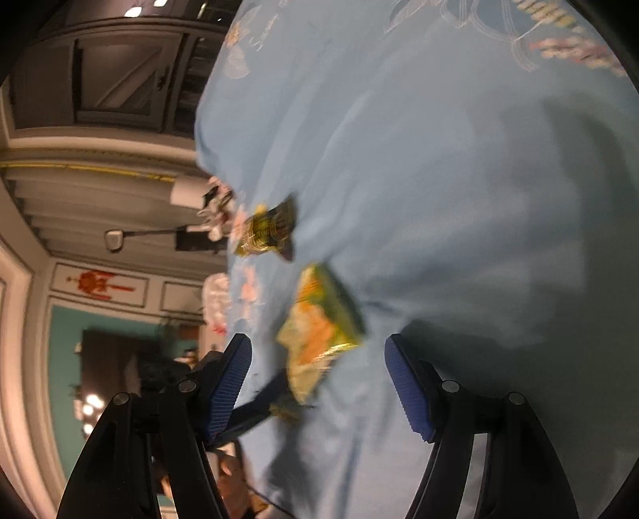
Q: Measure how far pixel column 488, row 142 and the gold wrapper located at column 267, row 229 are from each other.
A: approximately 21.3 cm
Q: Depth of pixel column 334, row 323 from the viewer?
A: approximately 14.9 cm
